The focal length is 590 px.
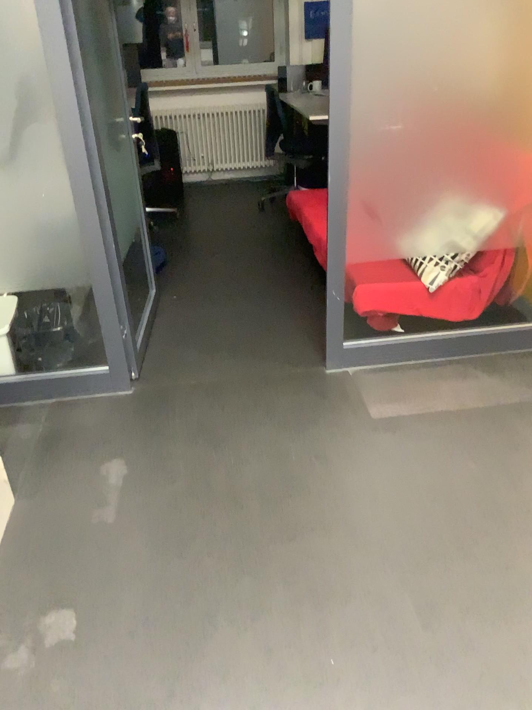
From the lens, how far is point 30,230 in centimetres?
226

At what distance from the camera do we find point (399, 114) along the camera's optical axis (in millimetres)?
2232

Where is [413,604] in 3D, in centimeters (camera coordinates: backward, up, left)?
(-162, -71, -41)

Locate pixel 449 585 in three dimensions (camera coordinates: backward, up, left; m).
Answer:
(-1.67, -0.68, -0.52)

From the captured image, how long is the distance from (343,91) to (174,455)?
151 centimetres

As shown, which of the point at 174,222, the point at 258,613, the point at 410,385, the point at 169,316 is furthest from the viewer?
the point at 174,222

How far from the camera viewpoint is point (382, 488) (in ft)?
6.66

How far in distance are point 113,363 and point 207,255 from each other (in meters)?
1.84

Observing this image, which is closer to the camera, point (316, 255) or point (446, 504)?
point (446, 504)

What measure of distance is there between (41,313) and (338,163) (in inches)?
55.9

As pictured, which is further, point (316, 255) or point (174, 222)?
point (174, 222)

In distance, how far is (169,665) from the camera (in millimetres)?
1495

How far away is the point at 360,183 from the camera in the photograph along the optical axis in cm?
235

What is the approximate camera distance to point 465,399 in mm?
2473

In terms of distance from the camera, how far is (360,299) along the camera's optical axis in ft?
8.86

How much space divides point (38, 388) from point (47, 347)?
0.19 m

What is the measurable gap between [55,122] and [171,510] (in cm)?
142

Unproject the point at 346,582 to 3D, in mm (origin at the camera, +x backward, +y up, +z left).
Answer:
(-1697, -678, -235)

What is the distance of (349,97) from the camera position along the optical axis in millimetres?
2191

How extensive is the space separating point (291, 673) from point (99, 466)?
1.07m

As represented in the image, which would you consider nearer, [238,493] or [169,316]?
[238,493]

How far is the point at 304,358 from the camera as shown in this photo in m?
2.85

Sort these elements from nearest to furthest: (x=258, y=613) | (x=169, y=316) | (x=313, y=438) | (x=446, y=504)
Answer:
(x=258, y=613) → (x=446, y=504) → (x=313, y=438) → (x=169, y=316)
